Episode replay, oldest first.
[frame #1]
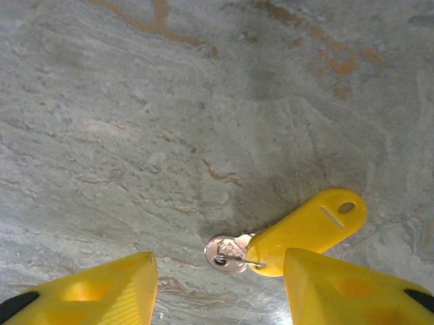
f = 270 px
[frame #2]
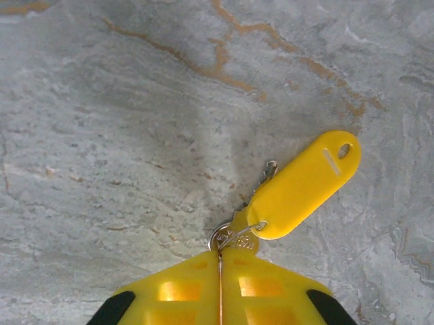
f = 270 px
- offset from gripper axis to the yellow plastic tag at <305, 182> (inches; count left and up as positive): (-1, +1)
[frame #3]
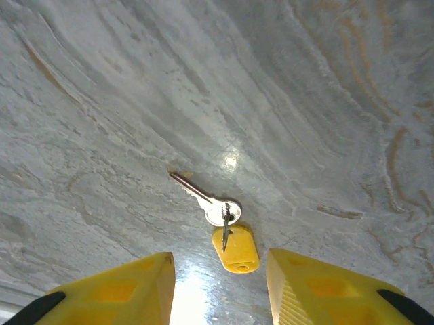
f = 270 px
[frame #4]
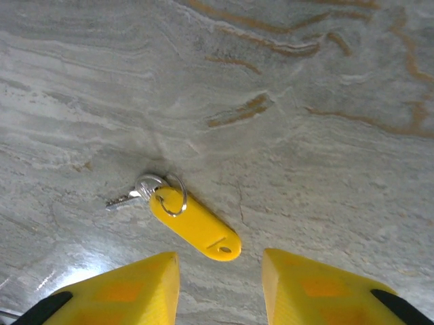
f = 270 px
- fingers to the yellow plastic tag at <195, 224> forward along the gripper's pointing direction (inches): 1
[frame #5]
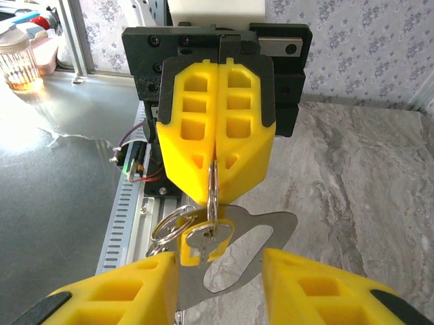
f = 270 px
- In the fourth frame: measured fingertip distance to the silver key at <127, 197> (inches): 2
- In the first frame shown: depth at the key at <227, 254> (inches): 4
